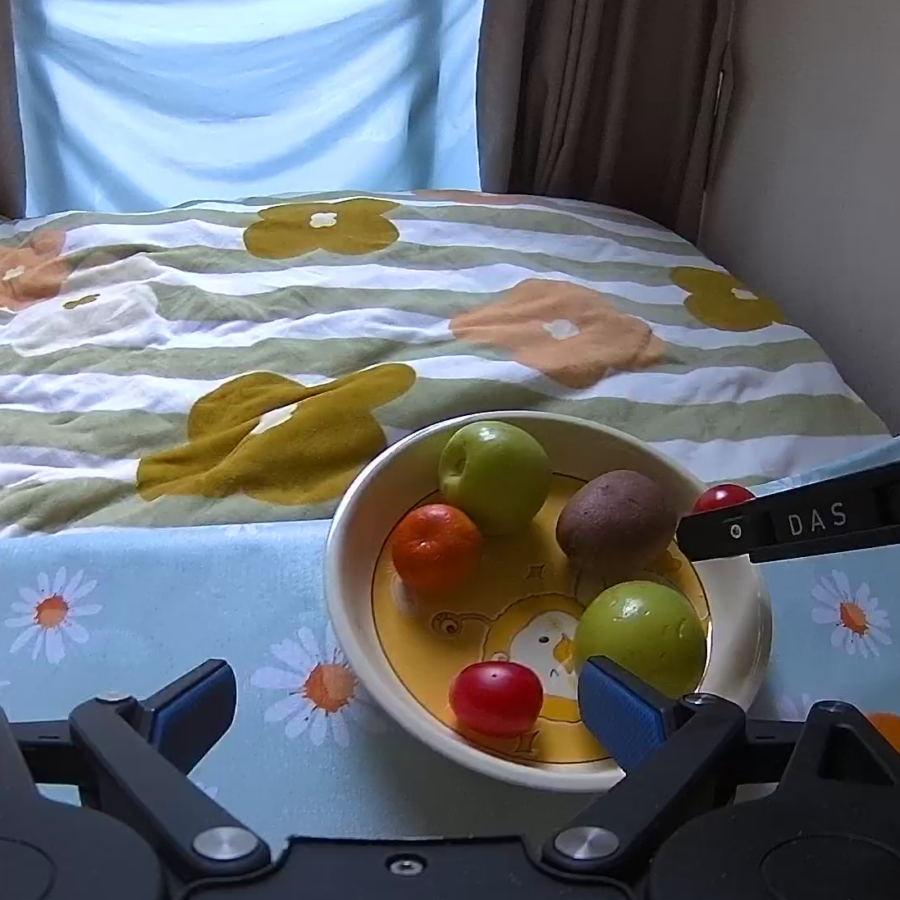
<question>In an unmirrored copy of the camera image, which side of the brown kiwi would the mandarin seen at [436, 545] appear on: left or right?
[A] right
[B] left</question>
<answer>[B]</answer>
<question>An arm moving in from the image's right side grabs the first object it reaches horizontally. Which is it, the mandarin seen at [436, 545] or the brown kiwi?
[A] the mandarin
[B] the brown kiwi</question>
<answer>[B]</answer>
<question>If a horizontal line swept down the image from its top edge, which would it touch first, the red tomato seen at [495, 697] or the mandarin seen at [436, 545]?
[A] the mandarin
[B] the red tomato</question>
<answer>[A]</answer>
